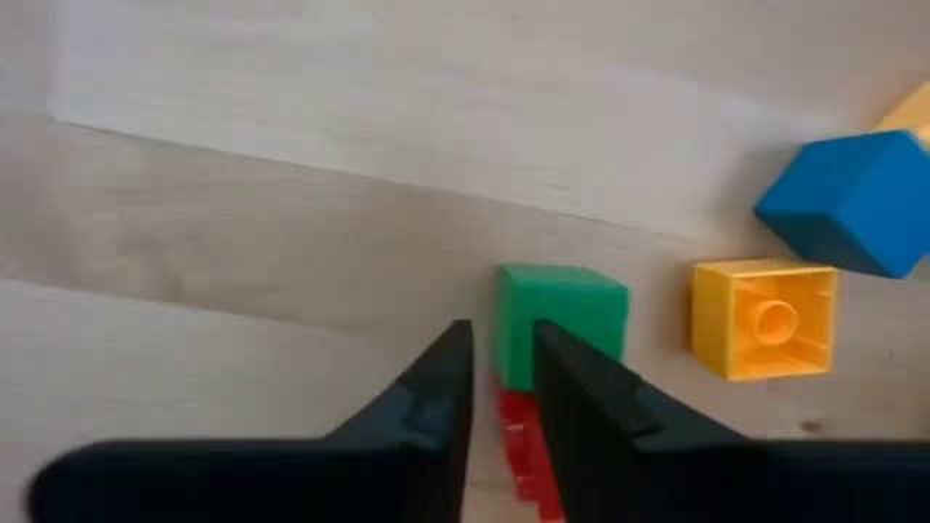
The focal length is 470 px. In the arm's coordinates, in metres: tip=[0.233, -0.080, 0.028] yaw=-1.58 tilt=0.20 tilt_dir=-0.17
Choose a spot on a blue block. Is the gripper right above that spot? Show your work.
Blue block: pixel (844, 205)
Spot straight below the gripper: (511, 341)
Gap right in the picture: about 0.092 m
Gap up in the picture: about 0.031 m
Picture right, in the arm's axes = (cos(yaw), sin(yaw)) = (cos(-1.58), sin(-1.58)) = (-0.009, -1.000)
Picture up, in the arm's axes = (-sin(yaw), cos(yaw)) = (1.000, -0.009)
Move = gap right * picture right + gap up * picture up = 0.092 * (-0.009, -1.000) + 0.031 * (1.000, -0.009) = (0.030, -0.092) m
Target = tip + move = (0.233, -0.080) + (0.030, -0.092) = (0.263, -0.172) m
Length of the move = sqrt(0.030^2 + (-0.092)^2) = 0.097 m
Lined up (within 0.02 m)? 0.097 >= 0.02, so no
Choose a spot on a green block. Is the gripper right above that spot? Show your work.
Green block: pixel (567, 295)
Spot straight below the gripper: (511, 341)
Gap right in the picture: about 0.013 m
Gap up in the picture: about 0.010 m
Picture right, in the arm's axes = (cos(yaw), sin(yaw)) = (cos(-1.58), sin(-1.58)) = (-0.009, -1.000)
Picture up, in the arm's axes = (-sin(yaw), cos(yaw)) = (1.000, -0.009)
Move = gap right * picture right + gap up * picture up = 0.013 * (-0.009, -1.000) + 0.010 * (1.000, -0.009) = (0.010, -0.013) m
Target = tip + move = (0.233, -0.080) + (0.010, -0.013) = (0.243, -0.093) m
Length of the move = sqrt(0.010^2 + (-0.013)^2) = 0.016 m
Lined up (within 0.02 m)? 0.016 < 0.02, so yes
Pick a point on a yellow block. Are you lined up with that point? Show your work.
Yellow block: pixel (763, 299)
Spot straight below the gripper: (511, 341)
Gap right in the picture: about 0.077 m
Gap up in the picture: about 0.003 m
Picture right, in the arm's axes = (cos(yaw), sin(yaw)) = (cos(-1.58), sin(-1.58)) = (-0.009, -1.000)
Picture up, in the arm's axes = (-sin(yaw), cos(yaw)) = (1.000, -0.009)
Move = gap right * picture right + gap up * picture up = 0.077 * (-0.009, -1.000) + 0.003 * (1.000, -0.009) = (0.002, -0.077) m
Target = tip + move = (0.233, -0.080) + (0.002, -0.077) = (0.235, -0.157) m
Length of the move = sqrt(0.002^2 + (-0.077)^2) = 0.077 m
Lined up (within 0.02 m)? 0.077 >= 0.02, so no
